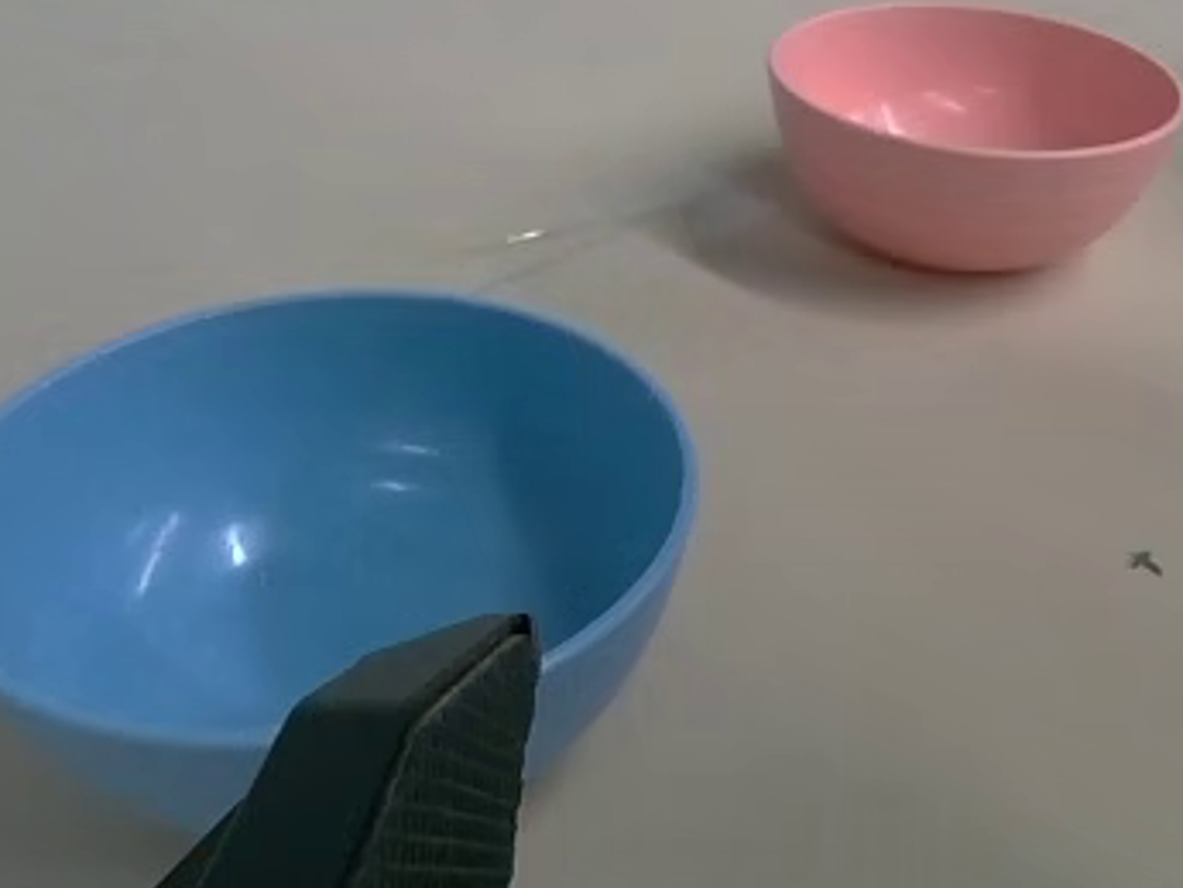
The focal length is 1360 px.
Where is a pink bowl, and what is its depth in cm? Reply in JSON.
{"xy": [1044, 111], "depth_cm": 46.0}
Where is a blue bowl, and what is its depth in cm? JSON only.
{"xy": [252, 495], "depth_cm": 28.2}
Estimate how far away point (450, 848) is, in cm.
7.9
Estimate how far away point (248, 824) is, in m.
0.07
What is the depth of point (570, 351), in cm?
27.9
